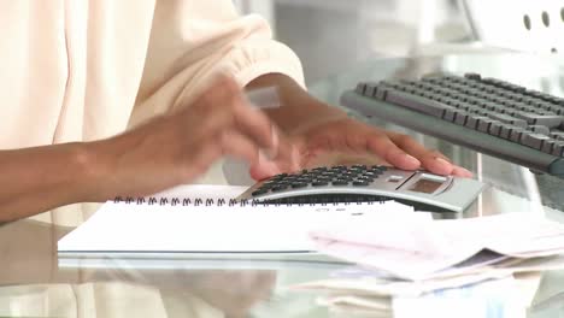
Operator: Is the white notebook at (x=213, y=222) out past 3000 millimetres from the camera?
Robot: no
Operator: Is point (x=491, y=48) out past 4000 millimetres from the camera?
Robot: no
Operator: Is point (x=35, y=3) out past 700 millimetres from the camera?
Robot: yes
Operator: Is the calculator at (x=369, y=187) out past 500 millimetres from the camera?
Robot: yes
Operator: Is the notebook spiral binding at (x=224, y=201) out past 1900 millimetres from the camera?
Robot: no
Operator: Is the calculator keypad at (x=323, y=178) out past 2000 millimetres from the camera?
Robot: no
